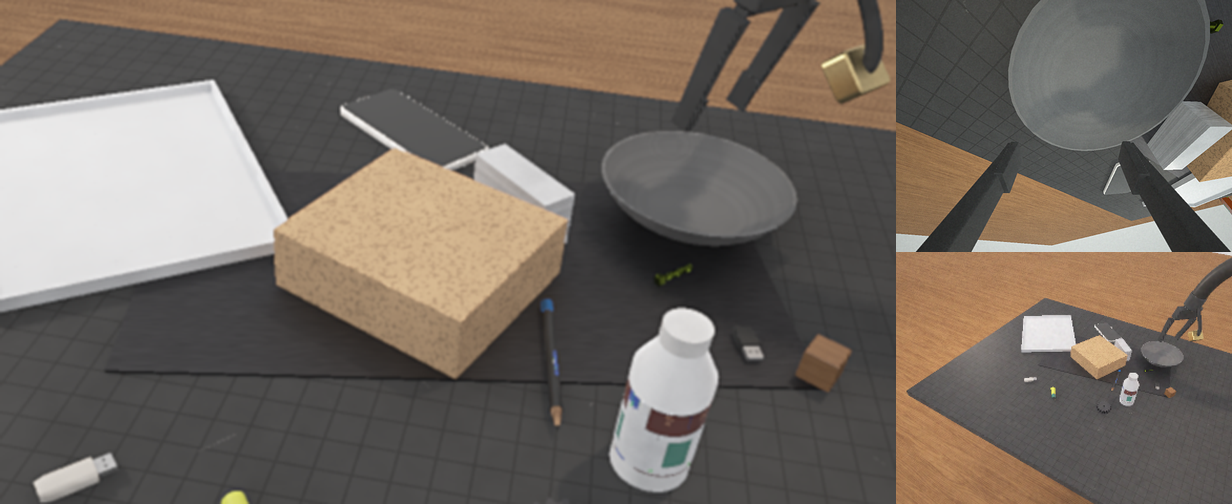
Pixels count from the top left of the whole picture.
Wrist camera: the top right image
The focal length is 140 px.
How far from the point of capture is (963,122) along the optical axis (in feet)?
0.65

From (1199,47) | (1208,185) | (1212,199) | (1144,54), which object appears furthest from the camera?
(1212,199)

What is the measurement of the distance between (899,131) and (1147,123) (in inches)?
59.21

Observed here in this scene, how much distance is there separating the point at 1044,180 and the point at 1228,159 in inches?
12.54

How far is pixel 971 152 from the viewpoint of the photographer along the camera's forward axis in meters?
0.24

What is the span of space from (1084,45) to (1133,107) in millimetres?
98

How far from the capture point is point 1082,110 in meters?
0.19

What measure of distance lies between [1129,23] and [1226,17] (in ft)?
0.32

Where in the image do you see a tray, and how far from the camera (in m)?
(1202,189), 0.447 m

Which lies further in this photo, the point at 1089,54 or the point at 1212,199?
the point at 1212,199

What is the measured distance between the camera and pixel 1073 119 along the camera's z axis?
193mm

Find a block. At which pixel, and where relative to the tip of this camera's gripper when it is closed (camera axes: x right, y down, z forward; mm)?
(1187, 135), offset (157, -9, 66)

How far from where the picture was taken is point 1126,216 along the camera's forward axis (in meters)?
0.61

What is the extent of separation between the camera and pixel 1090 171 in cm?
32.2

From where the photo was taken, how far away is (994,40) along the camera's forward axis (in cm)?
13.5

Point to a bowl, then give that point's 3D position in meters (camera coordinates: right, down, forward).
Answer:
[1105, 67], at (0.045, -0.062, 0.154)

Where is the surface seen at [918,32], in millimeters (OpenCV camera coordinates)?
(-127, -82, 126)

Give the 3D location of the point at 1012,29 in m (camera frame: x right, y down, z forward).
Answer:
(-0.047, -0.087, 0.130)

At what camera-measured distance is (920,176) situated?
4.640ft

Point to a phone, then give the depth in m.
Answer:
(1117,182), 0.353 m
